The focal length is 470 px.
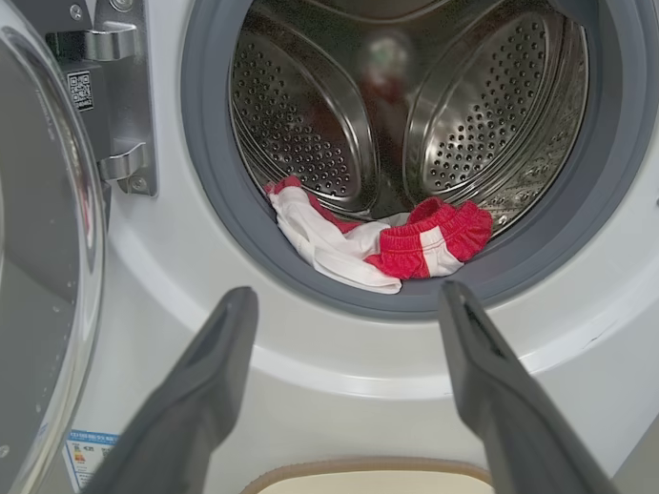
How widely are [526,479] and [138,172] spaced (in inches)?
12.41

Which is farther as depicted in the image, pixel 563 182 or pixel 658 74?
pixel 563 182

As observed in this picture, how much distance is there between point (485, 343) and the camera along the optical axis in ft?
0.276

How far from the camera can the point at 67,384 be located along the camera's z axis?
7.87 inches

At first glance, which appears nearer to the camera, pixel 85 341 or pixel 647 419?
pixel 85 341

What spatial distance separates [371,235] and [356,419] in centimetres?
16.9

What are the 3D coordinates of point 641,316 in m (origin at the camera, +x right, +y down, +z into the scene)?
(0.253, 0.057, 0.369)

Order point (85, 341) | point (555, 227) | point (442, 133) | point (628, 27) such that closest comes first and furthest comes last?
1. point (85, 341)
2. point (628, 27)
3. point (555, 227)
4. point (442, 133)

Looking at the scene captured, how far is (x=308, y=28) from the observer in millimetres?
550

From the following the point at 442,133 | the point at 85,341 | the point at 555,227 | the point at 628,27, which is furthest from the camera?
the point at 442,133

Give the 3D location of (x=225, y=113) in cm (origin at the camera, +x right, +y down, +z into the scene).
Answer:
(-6.9, -8.8, 30.7)

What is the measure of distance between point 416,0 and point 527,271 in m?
0.331

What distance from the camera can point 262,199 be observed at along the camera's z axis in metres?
0.397

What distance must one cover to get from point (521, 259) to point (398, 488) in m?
0.260

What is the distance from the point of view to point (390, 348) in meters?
0.416

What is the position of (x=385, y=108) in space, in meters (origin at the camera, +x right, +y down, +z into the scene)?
(0.073, -0.183, 0.606)

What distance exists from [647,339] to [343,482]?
0.991 ft

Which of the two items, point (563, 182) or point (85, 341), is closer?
point (85, 341)

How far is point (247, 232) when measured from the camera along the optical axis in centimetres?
35.8

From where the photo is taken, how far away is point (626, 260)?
1.184 ft

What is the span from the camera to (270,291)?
38.4 centimetres

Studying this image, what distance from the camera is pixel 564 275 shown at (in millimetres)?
372

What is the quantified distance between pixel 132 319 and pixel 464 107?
17.44 inches
